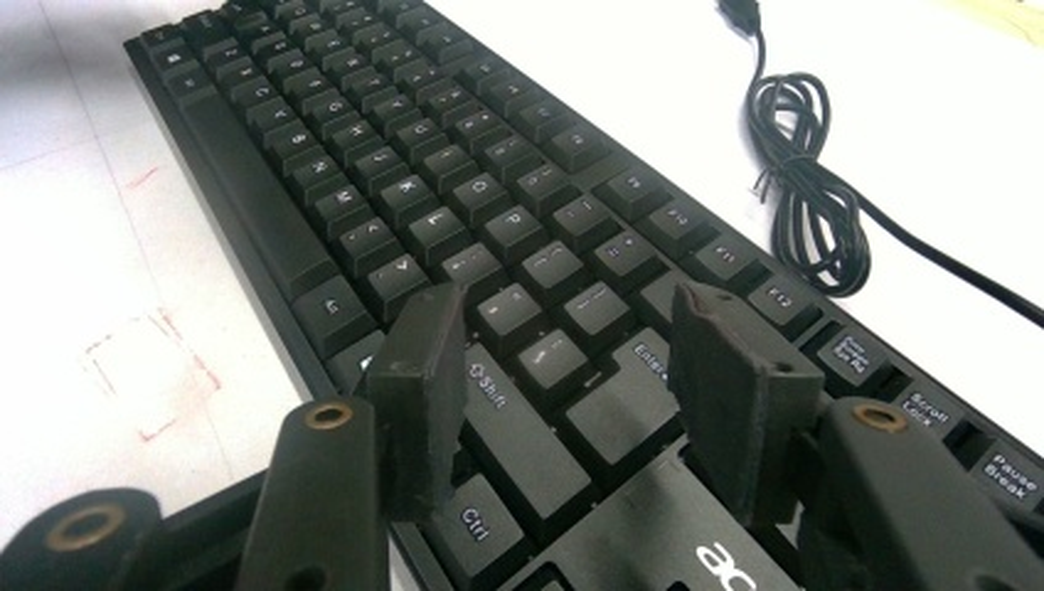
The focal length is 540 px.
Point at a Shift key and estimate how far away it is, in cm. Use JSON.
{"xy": [542, 481], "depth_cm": 11.9}
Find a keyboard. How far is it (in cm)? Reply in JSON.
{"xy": [400, 171], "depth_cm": 18.0}
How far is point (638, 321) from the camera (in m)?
0.146
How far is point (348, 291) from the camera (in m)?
0.152
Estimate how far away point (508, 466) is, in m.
0.121
